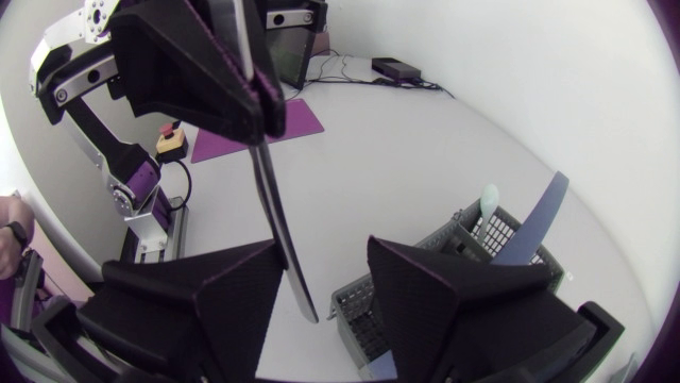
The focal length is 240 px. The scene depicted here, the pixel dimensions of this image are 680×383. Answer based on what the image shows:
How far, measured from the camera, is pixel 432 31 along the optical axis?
2.577ft

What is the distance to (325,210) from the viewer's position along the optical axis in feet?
1.334

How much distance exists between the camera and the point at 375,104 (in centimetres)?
73.0

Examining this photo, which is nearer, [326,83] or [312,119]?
[312,119]

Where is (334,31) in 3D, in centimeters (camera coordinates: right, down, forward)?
(3.2, -122.7, 173.9)

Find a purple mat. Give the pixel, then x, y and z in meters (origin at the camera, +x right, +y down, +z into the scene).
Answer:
(301, 119), at (-0.081, -0.167, 0.659)

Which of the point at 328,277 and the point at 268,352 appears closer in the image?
the point at 268,352

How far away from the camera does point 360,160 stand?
0.509 m

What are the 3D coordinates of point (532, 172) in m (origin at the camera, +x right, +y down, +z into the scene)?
(0.521, -0.017, 0.460)

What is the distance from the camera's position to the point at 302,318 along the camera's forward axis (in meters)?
0.265

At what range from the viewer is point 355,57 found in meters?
1.260

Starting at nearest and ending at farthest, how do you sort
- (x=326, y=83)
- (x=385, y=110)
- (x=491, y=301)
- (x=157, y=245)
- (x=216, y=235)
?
(x=491, y=301), (x=157, y=245), (x=216, y=235), (x=385, y=110), (x=326, y=83)

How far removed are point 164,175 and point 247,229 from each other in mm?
314

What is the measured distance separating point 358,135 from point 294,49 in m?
0.476

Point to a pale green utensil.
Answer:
(489, 199)

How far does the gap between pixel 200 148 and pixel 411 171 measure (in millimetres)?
524

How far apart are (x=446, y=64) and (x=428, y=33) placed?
0.165 meters

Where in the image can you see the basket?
(468, 228)

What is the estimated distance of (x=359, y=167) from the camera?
0.491 metres

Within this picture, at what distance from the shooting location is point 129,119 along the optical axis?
1.272m

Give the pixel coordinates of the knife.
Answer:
[278, 228]
